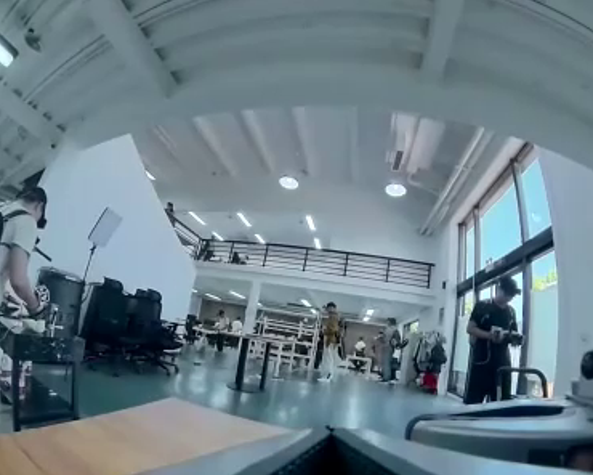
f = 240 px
In camera coordinates, point column 322, row 284 has a depth of 663 centimetres.
Point column 212, row 255 and point column 532, row 268 are 805 centimetres apart.
The depth gap between point column 532, row 268 and the farther point column 435, row 156 is 257 centimetres.
